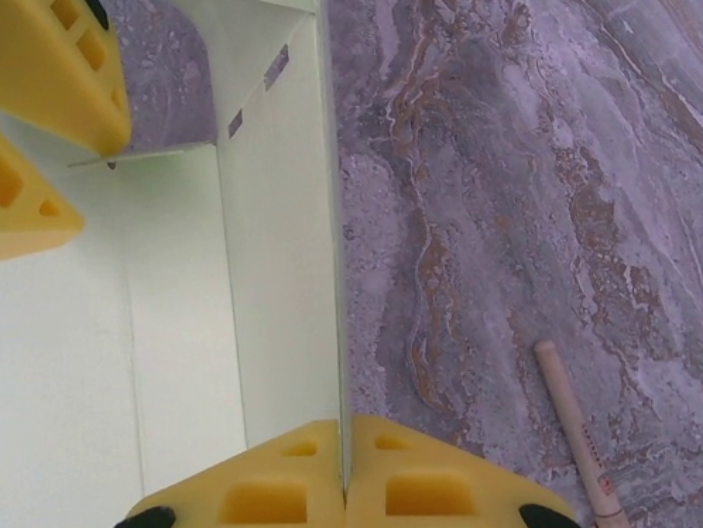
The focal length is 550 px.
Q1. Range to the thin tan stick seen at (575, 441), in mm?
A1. 264 mm

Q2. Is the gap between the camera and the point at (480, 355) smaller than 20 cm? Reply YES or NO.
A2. NO

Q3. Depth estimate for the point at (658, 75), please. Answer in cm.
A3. 32.1 cm

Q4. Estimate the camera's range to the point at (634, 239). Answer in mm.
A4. 296 mm

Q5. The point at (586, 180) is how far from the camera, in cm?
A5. 29.7 cm

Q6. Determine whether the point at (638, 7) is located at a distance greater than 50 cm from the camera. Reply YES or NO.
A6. NO

